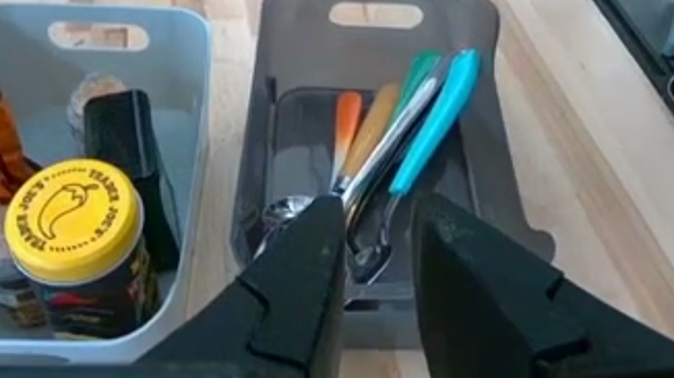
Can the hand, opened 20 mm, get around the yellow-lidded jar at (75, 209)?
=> No.
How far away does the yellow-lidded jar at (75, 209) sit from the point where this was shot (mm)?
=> Somewhere near 247 mm.
